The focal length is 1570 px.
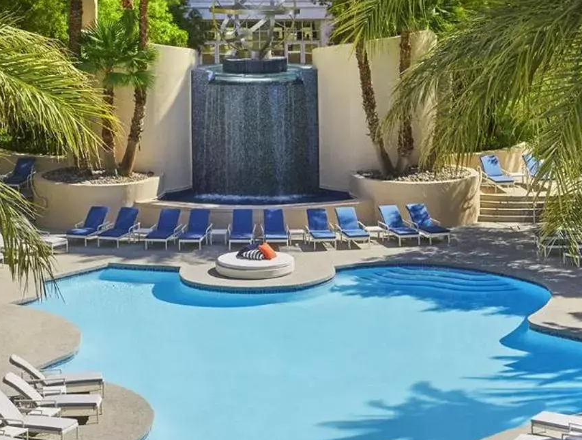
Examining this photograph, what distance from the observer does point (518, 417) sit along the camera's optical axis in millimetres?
20054

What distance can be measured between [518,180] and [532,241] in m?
3.79

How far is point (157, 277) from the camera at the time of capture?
2825cm

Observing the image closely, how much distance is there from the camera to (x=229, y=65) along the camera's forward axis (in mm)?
34918

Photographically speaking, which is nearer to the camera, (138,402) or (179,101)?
(138,402)

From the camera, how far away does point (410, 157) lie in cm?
3285

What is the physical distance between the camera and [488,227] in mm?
31427

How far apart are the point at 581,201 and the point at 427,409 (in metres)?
11.7

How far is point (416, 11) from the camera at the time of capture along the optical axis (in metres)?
29.0

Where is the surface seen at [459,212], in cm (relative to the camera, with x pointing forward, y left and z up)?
(3162, -337, 14)

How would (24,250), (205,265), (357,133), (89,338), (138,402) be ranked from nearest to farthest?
(24,250)
(138,402)
(89,338)
(205,265)
(357,133)

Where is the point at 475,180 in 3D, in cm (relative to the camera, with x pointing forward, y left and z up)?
(3181, -370, 79)

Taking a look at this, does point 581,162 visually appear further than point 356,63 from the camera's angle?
No

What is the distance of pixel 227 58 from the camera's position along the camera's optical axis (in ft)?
116

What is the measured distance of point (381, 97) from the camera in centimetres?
3332

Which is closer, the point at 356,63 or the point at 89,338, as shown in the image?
the point at 89,338

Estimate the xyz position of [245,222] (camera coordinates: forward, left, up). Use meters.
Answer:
(30.05, 0.88, -0.04)

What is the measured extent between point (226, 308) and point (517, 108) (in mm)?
17058

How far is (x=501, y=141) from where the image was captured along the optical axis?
34.8m

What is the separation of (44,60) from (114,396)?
1124 centimetres

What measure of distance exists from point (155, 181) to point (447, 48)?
24.4 metres

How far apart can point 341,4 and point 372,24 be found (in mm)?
22542

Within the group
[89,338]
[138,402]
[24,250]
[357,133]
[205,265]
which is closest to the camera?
[24,250]
